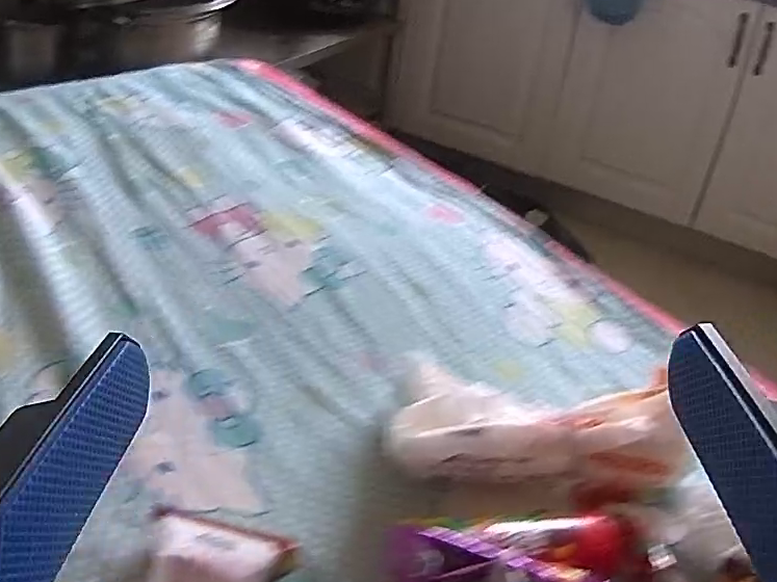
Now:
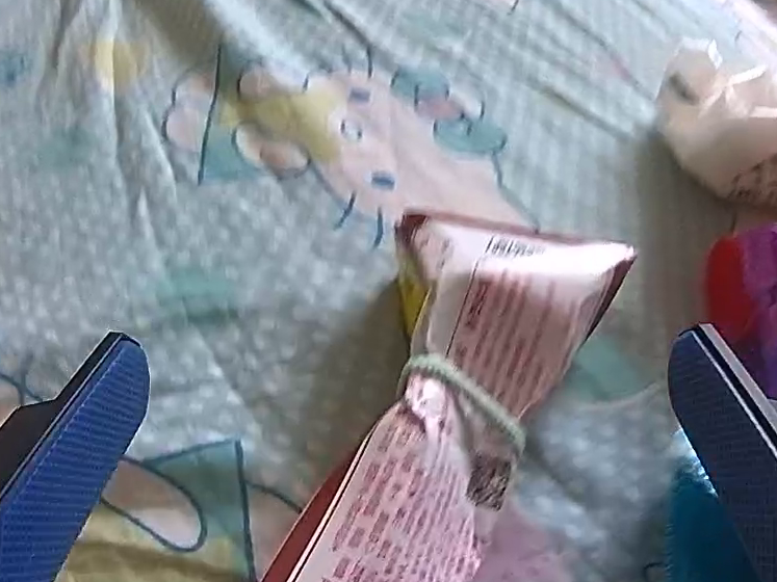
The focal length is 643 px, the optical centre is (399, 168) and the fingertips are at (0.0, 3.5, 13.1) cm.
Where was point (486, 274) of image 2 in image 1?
[188, 556]
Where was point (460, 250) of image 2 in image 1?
[177, 539]
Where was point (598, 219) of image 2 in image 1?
[319, 498]
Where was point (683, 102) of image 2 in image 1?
[401, 406]
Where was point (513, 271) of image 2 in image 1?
[205, 555]
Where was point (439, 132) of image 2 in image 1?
[213, 427]
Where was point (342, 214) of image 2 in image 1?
[133, 492]
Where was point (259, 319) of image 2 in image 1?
[77, 559]
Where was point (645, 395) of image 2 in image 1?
out of view
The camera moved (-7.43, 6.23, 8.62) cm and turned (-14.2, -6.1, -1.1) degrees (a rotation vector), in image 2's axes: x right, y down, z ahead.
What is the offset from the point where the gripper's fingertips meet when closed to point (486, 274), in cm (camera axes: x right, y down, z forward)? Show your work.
In image 1: (188, 556)
Lens distortion: too large to triangulate
Estimated depth ≈ 13.8 cm
Right of the camera = (x - centre x) * depth / focal length = (486 - 399) * 13.8 / 643 = 1.9 cm
Down from the camera = (y - centre y) * depth / focal length = (274 - 168) * 13.8 / 643 = 2.3 cm
Offset = (right, down, depth) - fingertips = (1.9, 2.3, 13.8) - (0.0, 3.5, 13.1) = (1.9, -1.2, 0.7) cm
Between the fingers? maybe
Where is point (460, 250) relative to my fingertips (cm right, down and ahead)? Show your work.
In image 1: (177, 539)
Lens distortion: too large to triangulate
Estimated depth ≈ 14.3 cm
Right of the camera = (x - centre x) * depth / focal length = (460 - 399) * 14.3 / 643 = 1.4 cm
Down from the camera = (y - centre y) * depth / focal length = (250 - 168) * 14.3 / 643 = 1.8 cm
Offset = (right, down, depth) - fingertips = (1.4, 1.8, 14.3) - (0.0, 3.5, 13.1) = (1.4, -1.7, 1.2) cm
Between the fingers? no
